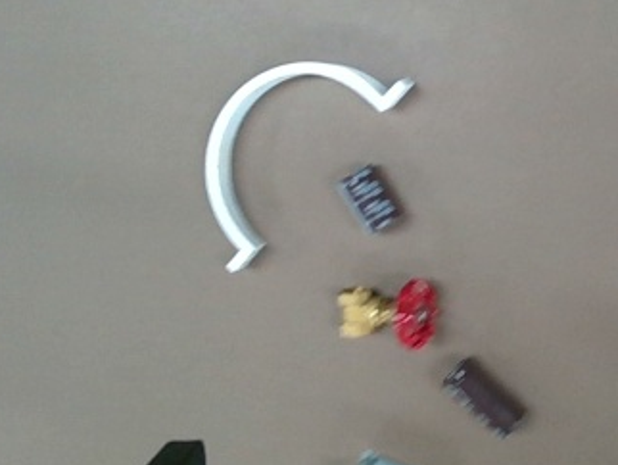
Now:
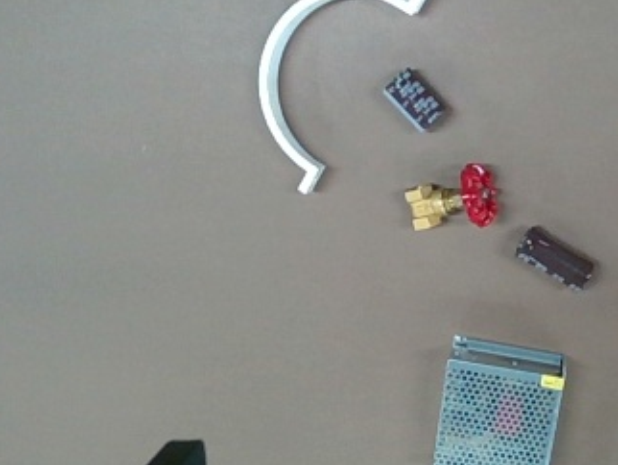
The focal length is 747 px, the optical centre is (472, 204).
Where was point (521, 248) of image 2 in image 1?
[450, 379]
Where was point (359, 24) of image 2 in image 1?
[329, 105]
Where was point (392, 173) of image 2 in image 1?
[332, 268]
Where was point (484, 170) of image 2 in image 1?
[429, 287]
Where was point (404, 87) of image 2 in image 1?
[360, 185]
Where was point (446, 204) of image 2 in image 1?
[380, 316]
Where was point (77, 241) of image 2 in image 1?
out of view
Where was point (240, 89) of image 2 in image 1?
[190, 145]
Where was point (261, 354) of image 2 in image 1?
[157, 424]
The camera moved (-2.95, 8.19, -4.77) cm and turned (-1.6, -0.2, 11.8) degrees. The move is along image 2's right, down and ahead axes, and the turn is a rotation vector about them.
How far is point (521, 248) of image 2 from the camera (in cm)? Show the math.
Match in image 1: (450, 379)
Lens distortion: small
With the camera's turn undone = (450, 379) rotated by (1.6, 0.2, -11.8) degrees = (487, 358)
Parallax in y = 358 - 248 = 110 px
Pixels from centre = 358 - 204 = 154 px
Depth = (focal length × move down - pixels from centre × move ahead) / parallax = (747 × 8.19 - 154 × (-4.77)) / 110 = (6117.93 - (-734.58)) / 110 = 6852.51 / 110 = 62.3 cm
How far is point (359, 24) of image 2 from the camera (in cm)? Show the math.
Match in image 1: (329, 105)
Lens distortion: small
With the camera's turn undone = (329, 105) rotated by (1.6, 0.2, -11.8) degrees = (312, 115)
Parallax in y = 115 - 24 = 91 px
Pixels from centre = 115 - 204 = -89 px
Depth = (focal length × move down - pixels from centre × move ahead) / parallax = (747 × 8.19 - (-89) × (-4.77)) / 91 = (6117.93 - 424.53) / 91 = 5693.4 / 91 = 62.6 cm
